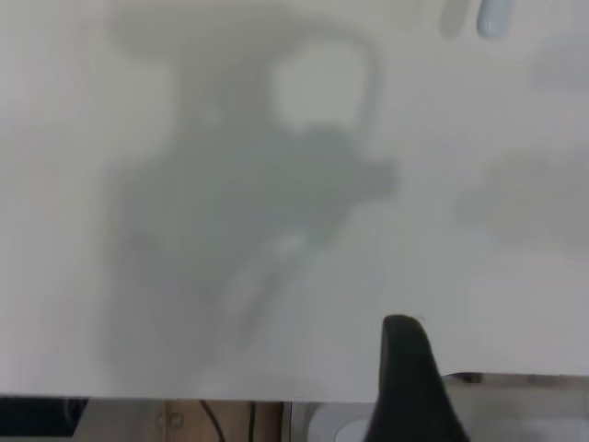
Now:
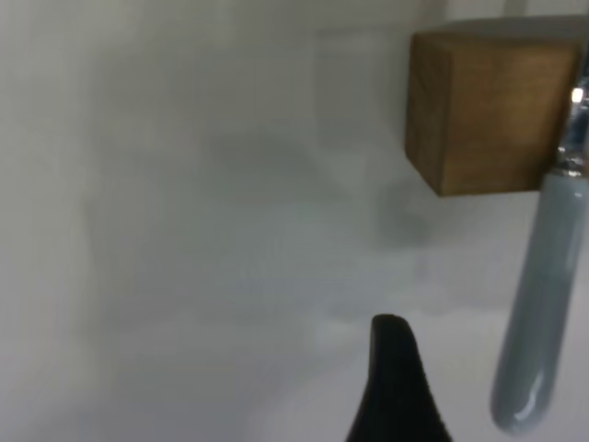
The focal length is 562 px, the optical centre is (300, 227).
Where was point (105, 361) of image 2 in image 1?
[263, 44]
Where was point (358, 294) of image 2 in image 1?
[406, 25]
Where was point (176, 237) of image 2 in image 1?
out of view
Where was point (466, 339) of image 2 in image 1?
[461, 67]
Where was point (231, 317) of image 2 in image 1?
[336, 28]
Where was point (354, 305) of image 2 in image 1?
[403, 32]
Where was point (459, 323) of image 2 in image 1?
[459, 56]
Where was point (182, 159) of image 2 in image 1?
out of view
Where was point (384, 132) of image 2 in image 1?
out of view
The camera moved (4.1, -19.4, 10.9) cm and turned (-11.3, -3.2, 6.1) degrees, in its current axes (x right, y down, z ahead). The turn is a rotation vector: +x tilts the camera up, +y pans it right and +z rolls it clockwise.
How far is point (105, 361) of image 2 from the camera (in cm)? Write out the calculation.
In image 1: (263, 44)
Lens distortion: small
Without the rotation = (263, 44) rotated by (11.3, 3.2, -6.1) degrees = (265, -84)
Disparity in y = -84 - 361 = -445 px
Pixels from centre = -84 - 227 = -311 px
Depth = (focal length * move down - pixels from centre * move ahead) / disparity = (562 * (-19.4) - (-311) * 10.9) / (-445) = (-10902.8 - (-3389.9)) / (-445) = -7512.9 / (-445) = 16.9 cm
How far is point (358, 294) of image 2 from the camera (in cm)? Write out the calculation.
In image 1: (406, 25)
Lens distortion: small
Without the rotation = (406, 25) rotated by (11.3, 3.2, -6.1) degrees = (420, -129)
Disparity in y = -129 - 294 = -423 px
Pixels from centre = -129 - 227 = -356 px
Depth = (focal length * move down - pixels from centre * move ahead) / disparity = (562 * (-19.4) - (-356) * 10.9) / (-423) = (-10902.8 - (-3880.4)) / (-423) = -7022.4 / (-423) = 16.6 cm
